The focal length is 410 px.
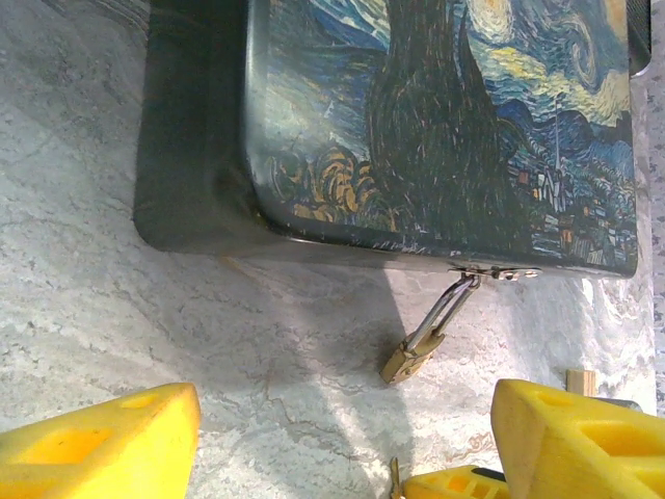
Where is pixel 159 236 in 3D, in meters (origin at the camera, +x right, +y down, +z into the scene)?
(-0.058, -0.004, 0.132)

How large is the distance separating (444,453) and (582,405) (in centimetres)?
19.5

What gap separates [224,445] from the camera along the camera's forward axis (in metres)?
0.16

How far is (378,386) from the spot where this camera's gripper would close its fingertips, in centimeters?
12.6

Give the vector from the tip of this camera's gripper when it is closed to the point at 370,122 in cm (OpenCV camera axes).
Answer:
(0.7, -6.6, 0.5)

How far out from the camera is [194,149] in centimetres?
9.5

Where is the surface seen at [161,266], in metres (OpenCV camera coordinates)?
(-0.064, 0.006, 0.147)

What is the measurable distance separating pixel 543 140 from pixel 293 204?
122 millimetres

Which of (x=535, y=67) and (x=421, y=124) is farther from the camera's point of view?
(x=535, y=67)

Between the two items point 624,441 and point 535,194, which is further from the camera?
point 535,194

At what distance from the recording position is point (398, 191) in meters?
0.10

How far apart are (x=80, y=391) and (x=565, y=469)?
0.14 meters

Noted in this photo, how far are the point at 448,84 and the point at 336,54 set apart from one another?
0.04 meters

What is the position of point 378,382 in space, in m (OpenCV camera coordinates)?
(0.021, 0.069, 0.212)

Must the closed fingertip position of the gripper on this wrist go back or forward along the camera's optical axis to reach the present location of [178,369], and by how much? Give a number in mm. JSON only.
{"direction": "forward", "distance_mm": 56}

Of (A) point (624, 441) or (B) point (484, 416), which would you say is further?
(B) point (484, 416)

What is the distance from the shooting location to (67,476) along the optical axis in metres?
0.06

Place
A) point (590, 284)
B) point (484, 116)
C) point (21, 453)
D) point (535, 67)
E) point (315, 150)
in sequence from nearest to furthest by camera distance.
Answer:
point (21, 453) < point (315, 150) < point (484, 116) < point (535, 67) < point (590, 284)

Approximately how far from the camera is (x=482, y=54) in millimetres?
132

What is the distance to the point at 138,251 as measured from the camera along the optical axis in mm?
142

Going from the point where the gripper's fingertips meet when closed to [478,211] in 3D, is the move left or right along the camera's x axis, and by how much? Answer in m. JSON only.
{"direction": "right", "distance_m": 0.042}

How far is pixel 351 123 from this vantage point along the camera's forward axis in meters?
0.09

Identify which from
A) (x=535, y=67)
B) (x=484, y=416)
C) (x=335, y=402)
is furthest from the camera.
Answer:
(x=484, y=416)

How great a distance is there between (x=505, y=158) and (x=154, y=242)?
124mm

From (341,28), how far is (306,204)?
0.142 ft

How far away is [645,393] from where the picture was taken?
0.50m

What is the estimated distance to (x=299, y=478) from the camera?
179 millimetres
